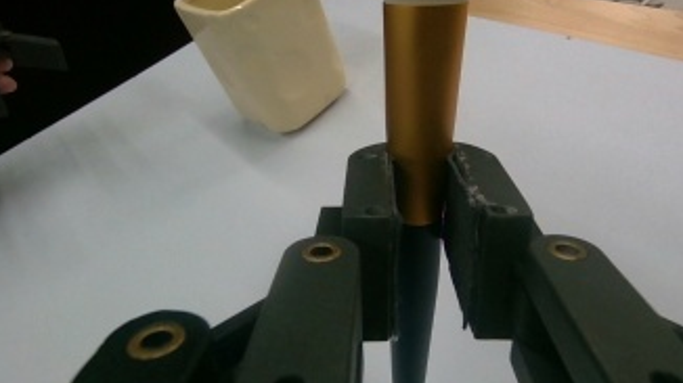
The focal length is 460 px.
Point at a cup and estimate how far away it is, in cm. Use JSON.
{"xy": [250, 11], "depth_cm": 29.9}
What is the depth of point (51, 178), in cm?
42.1
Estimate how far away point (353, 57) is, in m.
0.438
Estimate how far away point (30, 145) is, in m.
0.475
